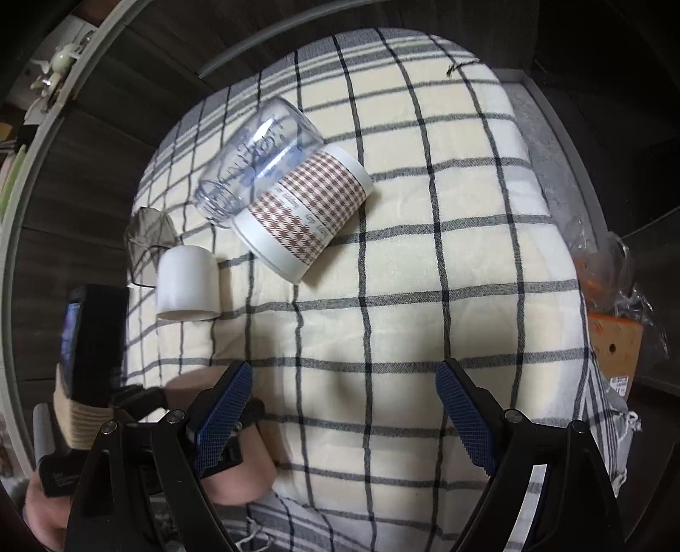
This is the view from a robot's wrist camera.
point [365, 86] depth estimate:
216 millimetres
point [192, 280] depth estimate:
203 millimetres
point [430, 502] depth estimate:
161 millimetres
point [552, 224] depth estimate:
153 millimetres
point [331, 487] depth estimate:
191 millimetres
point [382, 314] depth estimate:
193 millimetres
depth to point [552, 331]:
147 millimetres
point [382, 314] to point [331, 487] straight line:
167 millimetres
